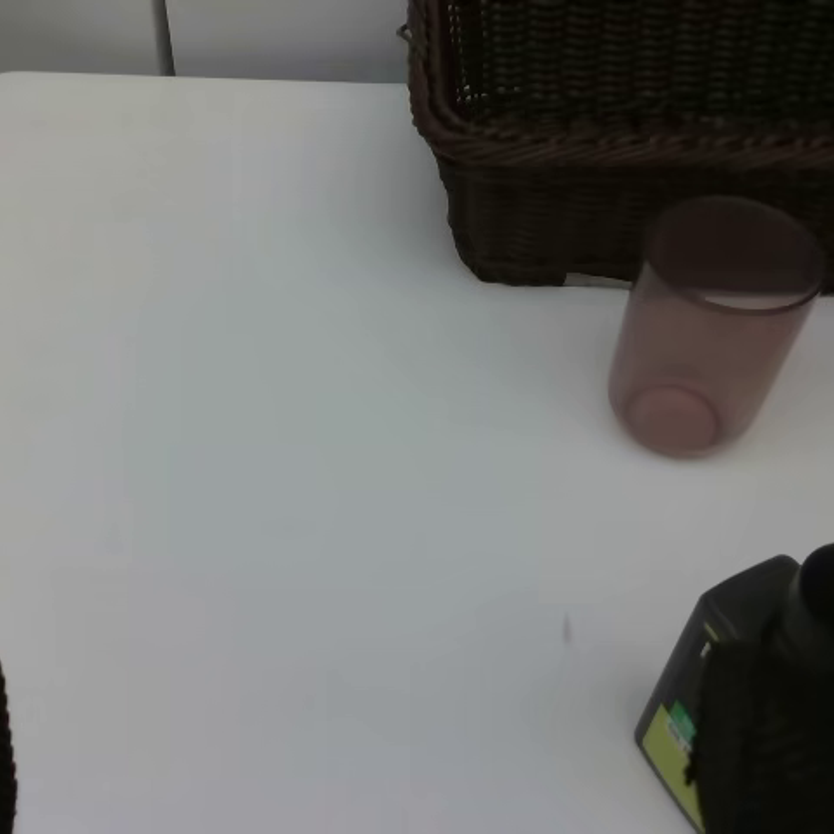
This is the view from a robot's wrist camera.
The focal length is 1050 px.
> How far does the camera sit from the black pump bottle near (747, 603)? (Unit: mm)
around 300 mm
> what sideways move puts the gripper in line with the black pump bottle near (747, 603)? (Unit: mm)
right: 117 mm
